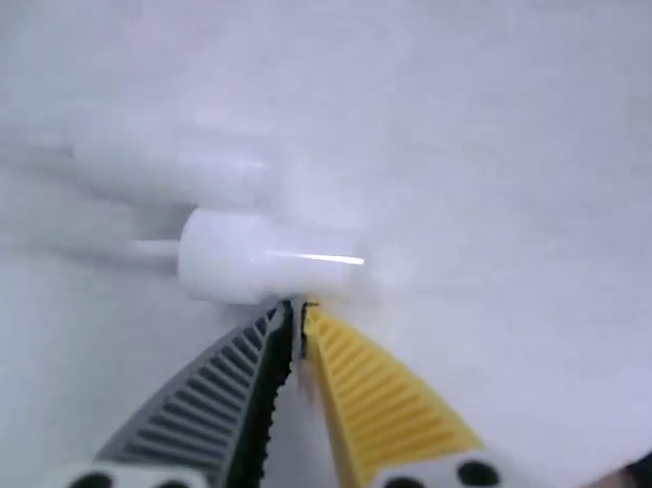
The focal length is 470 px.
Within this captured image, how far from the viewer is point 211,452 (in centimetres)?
8.2

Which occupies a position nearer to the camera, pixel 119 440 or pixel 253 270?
pixel 119 440

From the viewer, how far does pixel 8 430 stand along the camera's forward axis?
0.174 m

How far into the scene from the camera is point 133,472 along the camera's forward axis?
0.074m

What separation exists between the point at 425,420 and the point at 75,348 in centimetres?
13.1

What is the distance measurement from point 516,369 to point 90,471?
4.62 inches

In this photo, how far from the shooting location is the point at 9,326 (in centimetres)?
17.0

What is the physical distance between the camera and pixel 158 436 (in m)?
0.086

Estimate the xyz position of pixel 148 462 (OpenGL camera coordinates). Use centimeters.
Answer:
(-3.0, -3.6, -7.9)

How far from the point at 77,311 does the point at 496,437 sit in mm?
145

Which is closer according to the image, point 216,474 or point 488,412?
point 216,474

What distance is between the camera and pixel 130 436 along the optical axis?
0.086 metres

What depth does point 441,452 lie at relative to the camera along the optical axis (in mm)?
83

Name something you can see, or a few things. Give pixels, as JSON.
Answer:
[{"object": "white table", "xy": [516, 95]}]

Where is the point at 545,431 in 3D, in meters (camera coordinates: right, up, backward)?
(0.065, -0.056, -0.140)

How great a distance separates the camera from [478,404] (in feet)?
0.476

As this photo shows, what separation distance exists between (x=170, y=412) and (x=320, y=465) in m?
0.074
